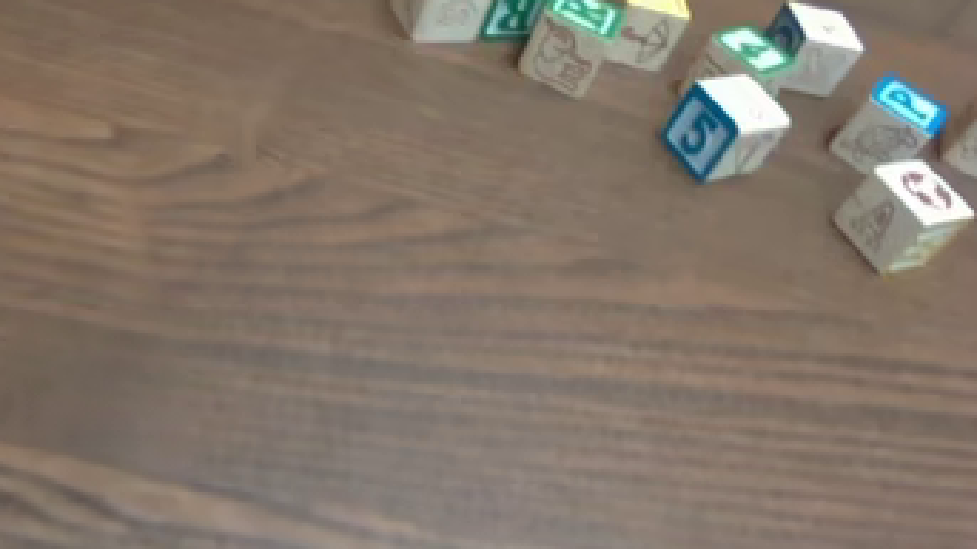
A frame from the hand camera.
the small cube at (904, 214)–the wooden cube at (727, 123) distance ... 7.5 centimeters
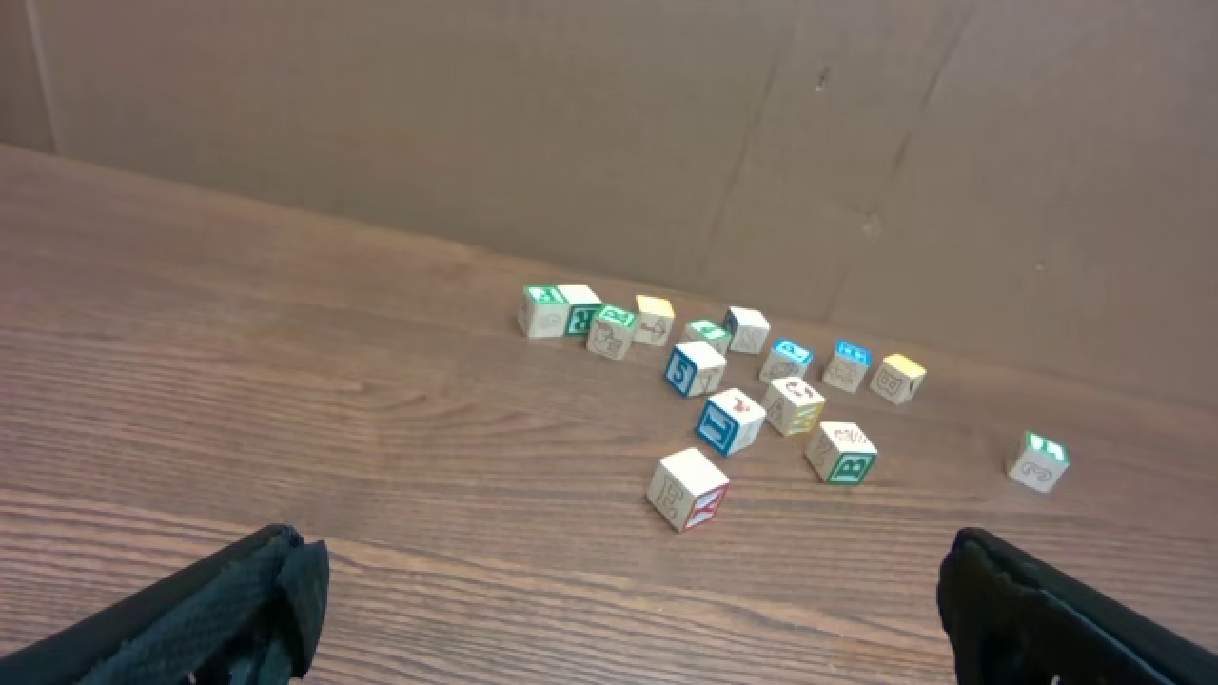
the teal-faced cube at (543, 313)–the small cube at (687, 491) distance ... 20.3 centimeters
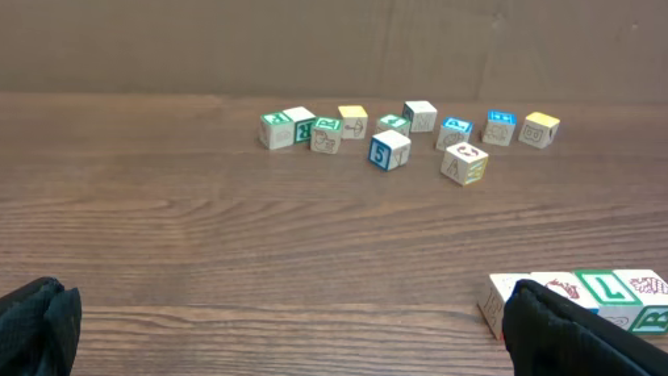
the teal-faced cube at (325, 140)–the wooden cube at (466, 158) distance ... 14.7 centimeters
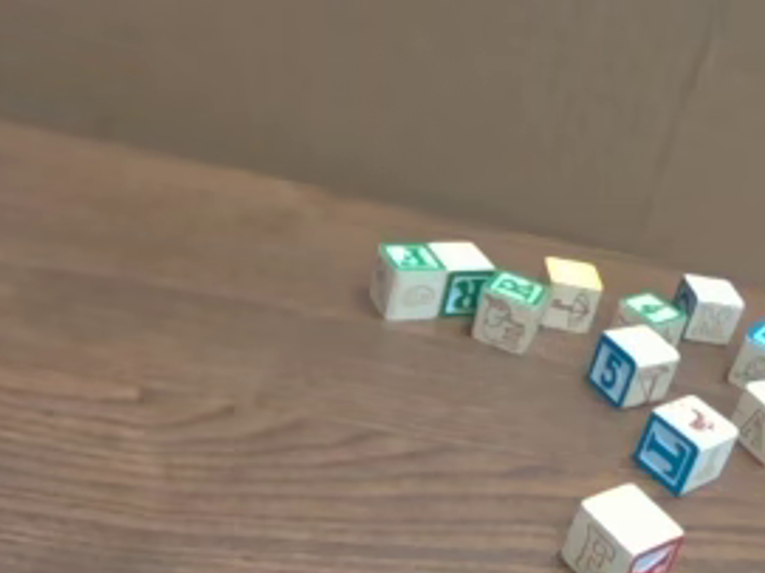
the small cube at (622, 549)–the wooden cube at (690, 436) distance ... 8.9 centimeters
